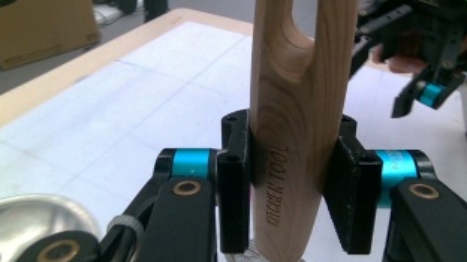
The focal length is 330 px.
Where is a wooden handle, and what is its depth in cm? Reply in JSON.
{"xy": [300, 65], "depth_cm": 7.9}
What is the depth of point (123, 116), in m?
0.396
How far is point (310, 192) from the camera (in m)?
0.095
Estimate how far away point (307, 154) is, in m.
0.088
